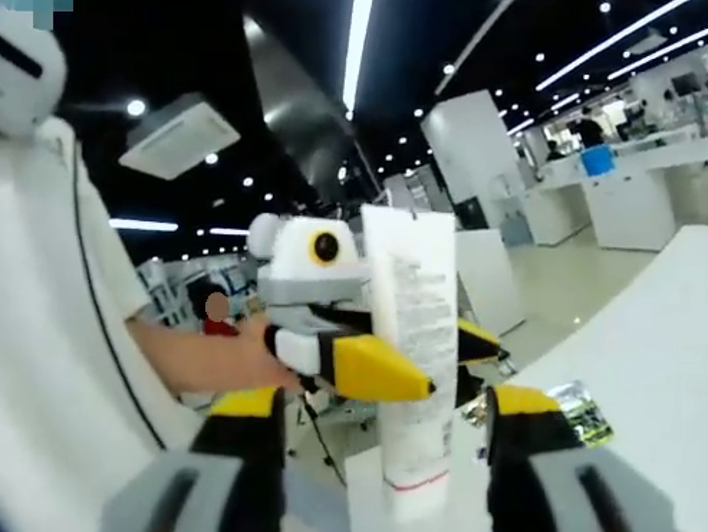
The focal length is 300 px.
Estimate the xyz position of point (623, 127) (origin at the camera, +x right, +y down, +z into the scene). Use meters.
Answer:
(4.732, -2.473, 3.272)

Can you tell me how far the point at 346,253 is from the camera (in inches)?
9.53

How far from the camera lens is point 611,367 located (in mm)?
351

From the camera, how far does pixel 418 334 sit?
149 mm

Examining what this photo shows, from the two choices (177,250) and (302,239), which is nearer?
(302,239)

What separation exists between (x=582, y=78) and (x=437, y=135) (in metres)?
3.525

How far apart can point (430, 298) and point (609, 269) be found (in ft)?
8.737

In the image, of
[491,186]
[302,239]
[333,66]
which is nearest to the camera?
[302,239]

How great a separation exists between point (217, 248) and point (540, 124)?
6403mm

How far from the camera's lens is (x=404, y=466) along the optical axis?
0.473 ft

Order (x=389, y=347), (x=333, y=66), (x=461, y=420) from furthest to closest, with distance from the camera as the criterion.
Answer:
(x=333, y=66) > (x=461, y=420) > (x=389, y=347)

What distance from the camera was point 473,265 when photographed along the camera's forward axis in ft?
6.328

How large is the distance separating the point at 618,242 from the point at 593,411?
106.57 inches

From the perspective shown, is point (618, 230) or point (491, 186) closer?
point (618, 230)

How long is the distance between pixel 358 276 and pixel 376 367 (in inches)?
4.82

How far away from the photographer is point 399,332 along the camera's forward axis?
0.479 feet

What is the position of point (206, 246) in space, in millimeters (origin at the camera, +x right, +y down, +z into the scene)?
(-2675, -326, 4954)

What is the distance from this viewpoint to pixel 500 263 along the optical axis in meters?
1.915

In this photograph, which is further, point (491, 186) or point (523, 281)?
point (491, 186)

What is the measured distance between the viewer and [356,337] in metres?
0.146

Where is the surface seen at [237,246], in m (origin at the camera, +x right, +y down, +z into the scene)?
(-2.072, -0.329, 5.061)

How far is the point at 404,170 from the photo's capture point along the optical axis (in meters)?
5.541

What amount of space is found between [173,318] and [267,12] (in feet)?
15.835
